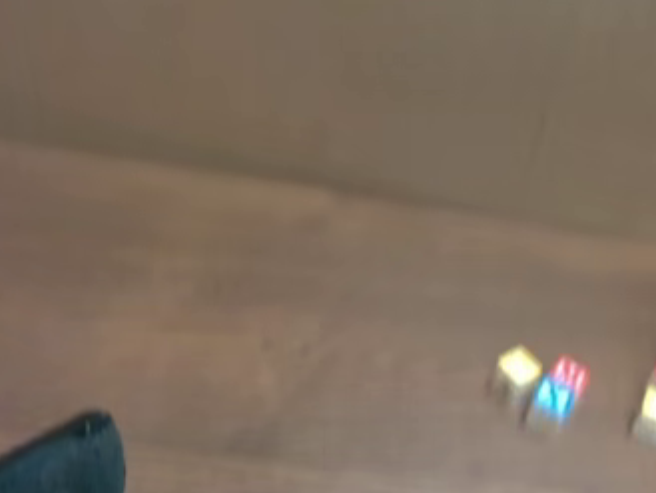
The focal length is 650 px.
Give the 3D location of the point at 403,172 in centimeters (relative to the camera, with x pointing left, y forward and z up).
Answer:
(-9.2, 76.8, 8.8)

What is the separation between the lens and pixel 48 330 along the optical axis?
58.6cm

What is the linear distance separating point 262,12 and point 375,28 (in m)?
0.119

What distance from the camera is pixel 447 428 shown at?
0.531 metres

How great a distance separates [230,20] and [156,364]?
0.360 metres

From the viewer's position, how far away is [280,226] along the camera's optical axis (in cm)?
72.0

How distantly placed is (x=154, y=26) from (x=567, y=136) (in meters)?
0.465

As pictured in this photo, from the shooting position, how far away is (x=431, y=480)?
0.493m

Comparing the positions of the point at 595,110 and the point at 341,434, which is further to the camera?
the point at 595,110

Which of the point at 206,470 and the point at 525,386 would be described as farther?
the point at 525,386

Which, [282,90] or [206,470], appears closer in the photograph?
[206,470]

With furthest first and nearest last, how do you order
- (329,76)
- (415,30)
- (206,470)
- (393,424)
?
(329,76), (415,30), (393,424), (206,470)

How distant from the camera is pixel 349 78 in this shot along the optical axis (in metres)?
0.711

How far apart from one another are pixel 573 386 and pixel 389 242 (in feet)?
0.856

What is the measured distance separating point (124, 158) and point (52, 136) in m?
0.093

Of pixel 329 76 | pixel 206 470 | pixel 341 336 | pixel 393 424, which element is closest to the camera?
pixel 206 470

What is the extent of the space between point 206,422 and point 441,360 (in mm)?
205

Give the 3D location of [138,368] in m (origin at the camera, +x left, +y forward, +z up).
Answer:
(0.148, 0.562, -0.097)

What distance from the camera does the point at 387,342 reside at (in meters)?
0.600

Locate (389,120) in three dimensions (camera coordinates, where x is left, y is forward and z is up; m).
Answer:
(-0.071, 0.731, 0.142)

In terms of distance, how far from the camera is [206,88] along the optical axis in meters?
0.751

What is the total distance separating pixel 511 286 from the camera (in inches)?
26.47

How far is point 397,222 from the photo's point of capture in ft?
2.443
